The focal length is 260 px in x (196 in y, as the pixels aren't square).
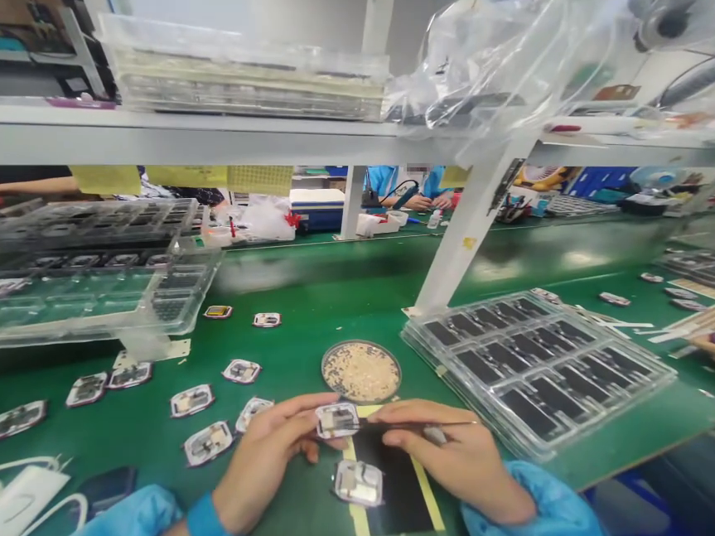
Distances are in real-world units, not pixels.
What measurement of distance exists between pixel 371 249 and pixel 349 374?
56.8 cm

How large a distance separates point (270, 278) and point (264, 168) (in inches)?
14.56

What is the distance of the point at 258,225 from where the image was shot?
2.543ft

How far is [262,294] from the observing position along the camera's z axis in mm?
578

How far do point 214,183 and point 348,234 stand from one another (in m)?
0.45

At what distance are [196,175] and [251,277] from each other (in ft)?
1.17

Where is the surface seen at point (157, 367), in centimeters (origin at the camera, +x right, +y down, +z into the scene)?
(-29.9, 19.8, 36.0)

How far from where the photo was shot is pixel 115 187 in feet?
1.67

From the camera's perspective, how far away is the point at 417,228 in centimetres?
103.3

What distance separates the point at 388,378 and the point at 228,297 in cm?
38.4

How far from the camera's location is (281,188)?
2.098ft

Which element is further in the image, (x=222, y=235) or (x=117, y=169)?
(x=222, y=235)

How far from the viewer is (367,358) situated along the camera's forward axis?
0.42m

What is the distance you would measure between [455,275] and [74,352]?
24.33 inches

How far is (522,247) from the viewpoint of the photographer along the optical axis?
152.4cm

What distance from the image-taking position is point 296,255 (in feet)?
2.63

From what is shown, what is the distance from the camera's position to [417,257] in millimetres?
841

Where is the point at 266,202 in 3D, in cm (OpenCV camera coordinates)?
(-29.3, -28.0, 78.3)

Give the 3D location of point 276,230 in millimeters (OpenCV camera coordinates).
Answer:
(-259, -160, 789)
